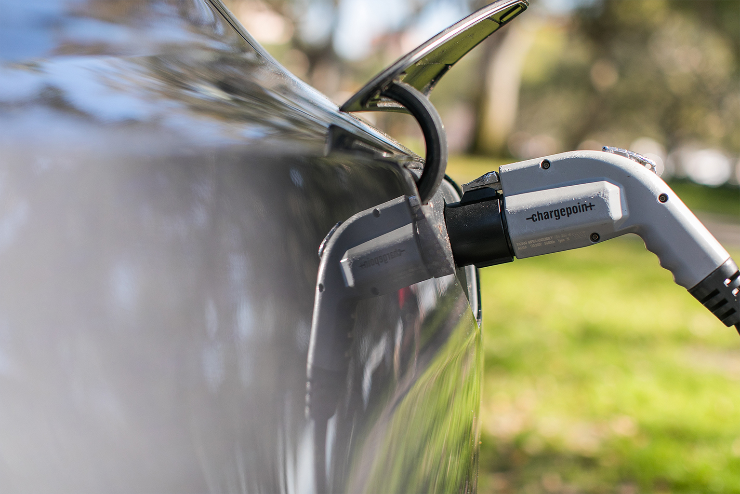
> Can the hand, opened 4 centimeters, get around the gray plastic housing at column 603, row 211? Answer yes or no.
No
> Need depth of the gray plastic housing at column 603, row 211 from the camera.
Somewhere near 54 centimeters.
